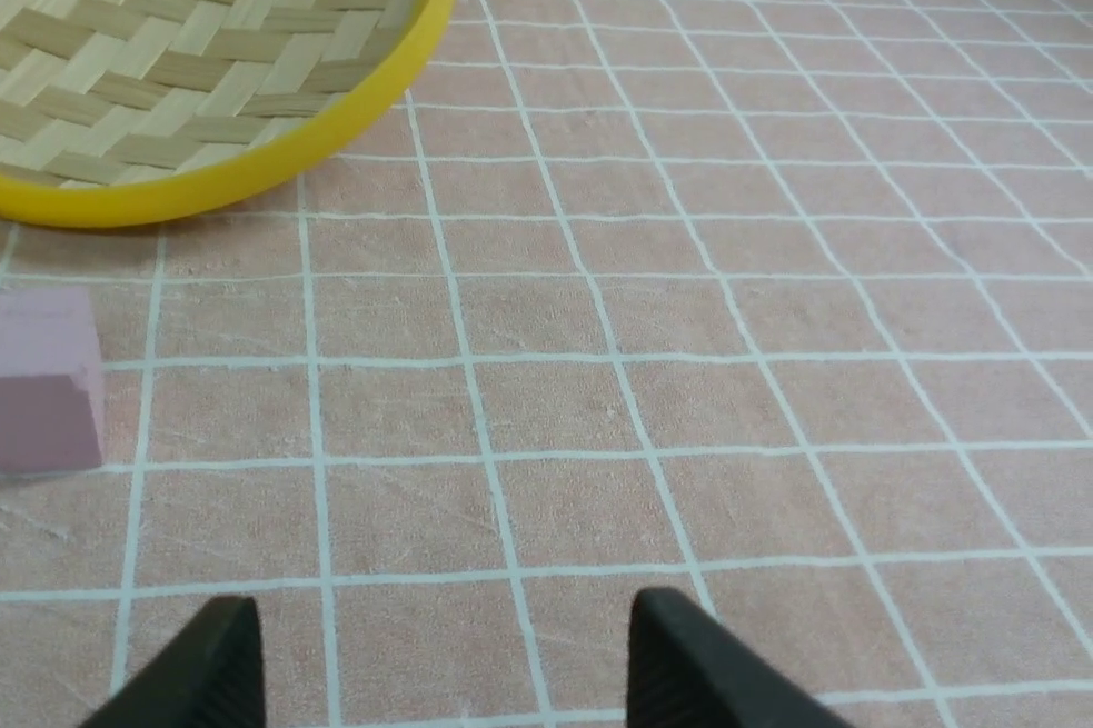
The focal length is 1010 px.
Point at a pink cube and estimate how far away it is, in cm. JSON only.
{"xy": [22, 369], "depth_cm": 24.6}
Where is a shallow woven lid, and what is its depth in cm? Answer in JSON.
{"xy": [107, 86], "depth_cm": 38.8}
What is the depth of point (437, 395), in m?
0.302
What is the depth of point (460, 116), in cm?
42.1
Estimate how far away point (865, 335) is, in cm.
33.8
